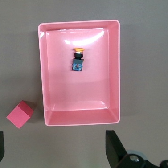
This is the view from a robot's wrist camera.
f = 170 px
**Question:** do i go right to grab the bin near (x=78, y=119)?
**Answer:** Yes.

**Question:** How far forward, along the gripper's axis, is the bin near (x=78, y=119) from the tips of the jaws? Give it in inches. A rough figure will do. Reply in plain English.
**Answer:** The axial distance from the jaws to the bin near (x=78, y=119) is 15 inches.

